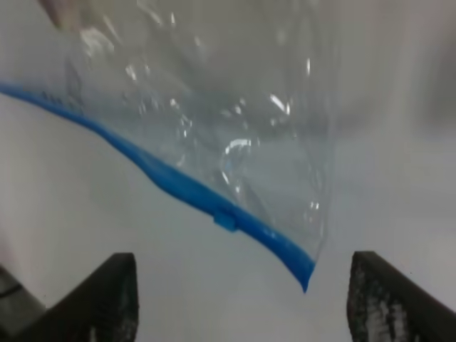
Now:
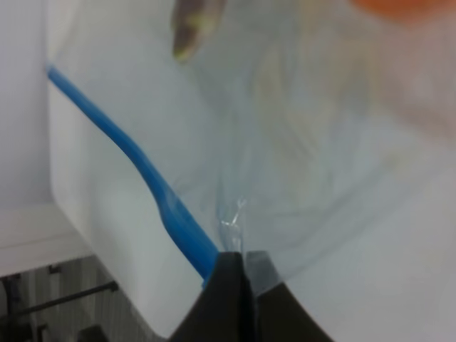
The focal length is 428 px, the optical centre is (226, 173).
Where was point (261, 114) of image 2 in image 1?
[65, 38]
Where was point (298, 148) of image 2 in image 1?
[109, 68]
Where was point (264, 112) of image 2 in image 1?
[67, 34]
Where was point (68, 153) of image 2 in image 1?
out of view
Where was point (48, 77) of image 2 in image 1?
out of view
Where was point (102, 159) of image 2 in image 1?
out of view
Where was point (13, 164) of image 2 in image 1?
out of view
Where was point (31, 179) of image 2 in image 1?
out of view
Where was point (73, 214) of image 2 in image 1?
out of view
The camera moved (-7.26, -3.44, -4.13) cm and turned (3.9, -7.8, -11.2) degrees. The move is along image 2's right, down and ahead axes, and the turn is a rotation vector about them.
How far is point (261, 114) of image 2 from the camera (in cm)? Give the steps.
Same point in image 1: (65, 38)
Lens distortion: small
Corrected for the turn = (65, 38) rotated by (-3.9, 7.8, 11.2) degrees = (155, 52)
Shift in x = 155 − 261 = -106 px
Pixels from centre = 155 − 226 = -71 px
Depth = (focal length × move right − pixels from centre × move ahead) / shift = (428 × (-7.26) − (-71) × (-4.13)) / (-106) = (-3107.28 − 293.23) / (-106) = -3400.51 / (-106) = 32.1 cm
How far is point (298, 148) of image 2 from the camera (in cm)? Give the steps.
Same point in image 1: (109, 68)
Lens distortion: small
Corrected for the turn = (109, 68) rotated by (-3.9, 7.8, 11.2) degrees = (189, 86)
Shift in x = 189 − 298 = -109 px
Pixels from centre = 189 − 226 = -37 px
Depth = (focal length × move right − pixels from centre × move ahead) / shift = (428 × (-7.26) − (-37) × (-4.13)) / (-109) = (-3107.28 − 152.81) / (-109) = -3260.09 / (-109) = 29.9 cm
